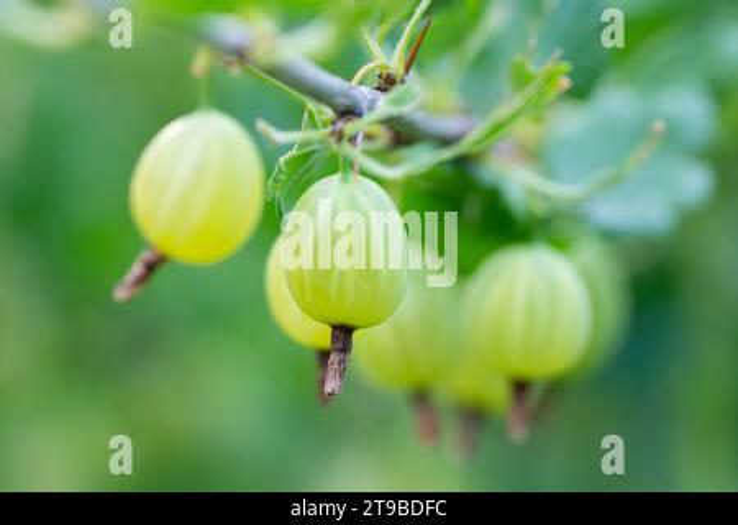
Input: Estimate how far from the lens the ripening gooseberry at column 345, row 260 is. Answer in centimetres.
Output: 20.8
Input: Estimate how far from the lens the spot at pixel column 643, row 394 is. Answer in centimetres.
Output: 41.8
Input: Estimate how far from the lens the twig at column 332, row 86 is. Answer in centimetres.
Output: 20.6
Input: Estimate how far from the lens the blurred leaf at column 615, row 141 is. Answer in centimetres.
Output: 31.6
